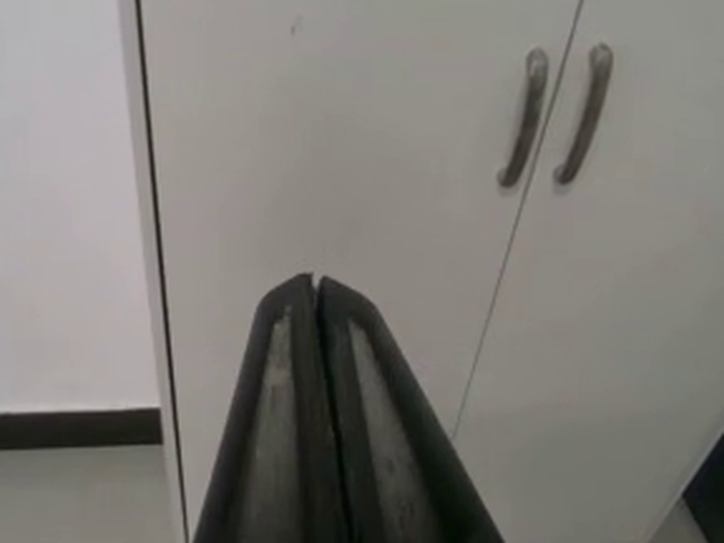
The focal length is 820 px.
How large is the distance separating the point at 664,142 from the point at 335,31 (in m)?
0.223

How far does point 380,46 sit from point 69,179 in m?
0.431

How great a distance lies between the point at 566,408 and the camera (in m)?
0.701

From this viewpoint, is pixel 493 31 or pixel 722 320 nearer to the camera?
pixel 493 31

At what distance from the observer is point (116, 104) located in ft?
2.364

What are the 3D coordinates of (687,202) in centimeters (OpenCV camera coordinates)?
(20.6, -4.3, 56.9)

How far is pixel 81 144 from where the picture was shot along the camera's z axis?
0.746 meters

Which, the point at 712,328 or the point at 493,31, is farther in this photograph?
the point at 712,328

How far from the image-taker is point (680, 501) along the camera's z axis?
3.484 ft

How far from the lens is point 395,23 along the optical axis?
44.0 cm

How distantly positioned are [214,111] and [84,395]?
0.626 m

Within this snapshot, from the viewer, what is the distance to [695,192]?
564mm

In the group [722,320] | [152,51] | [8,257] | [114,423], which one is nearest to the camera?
[152,51]

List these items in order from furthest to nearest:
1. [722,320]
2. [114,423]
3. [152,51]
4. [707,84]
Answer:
[114,423] → [722,320] → [707,84] → [152,51]

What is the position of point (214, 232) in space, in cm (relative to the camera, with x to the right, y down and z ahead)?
(-9.1, -2.4, 50.0)

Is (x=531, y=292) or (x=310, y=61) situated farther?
(x=531, y=292)

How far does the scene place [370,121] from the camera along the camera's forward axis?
18.69 inches

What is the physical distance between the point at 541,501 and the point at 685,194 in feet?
1.173

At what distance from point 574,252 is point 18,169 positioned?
0.500 metres

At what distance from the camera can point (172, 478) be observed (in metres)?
0.663

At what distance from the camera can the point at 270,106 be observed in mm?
453

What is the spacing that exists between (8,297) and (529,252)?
0.562 m

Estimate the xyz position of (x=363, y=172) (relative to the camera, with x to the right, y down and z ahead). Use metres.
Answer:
(-0.001, -0.058, 0.498)
